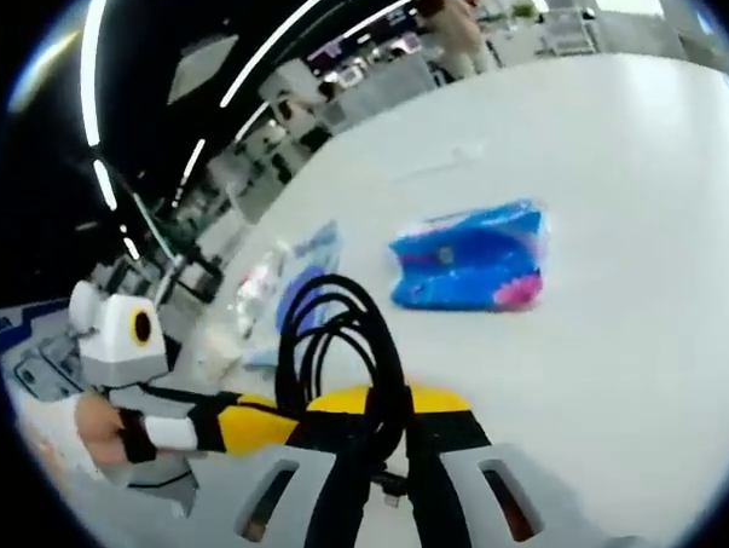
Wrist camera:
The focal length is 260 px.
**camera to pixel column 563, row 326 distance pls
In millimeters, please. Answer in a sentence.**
That's 128 mm.

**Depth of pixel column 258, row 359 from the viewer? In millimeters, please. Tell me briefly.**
Around 271 mm.

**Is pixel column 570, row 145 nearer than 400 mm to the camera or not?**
Yes.

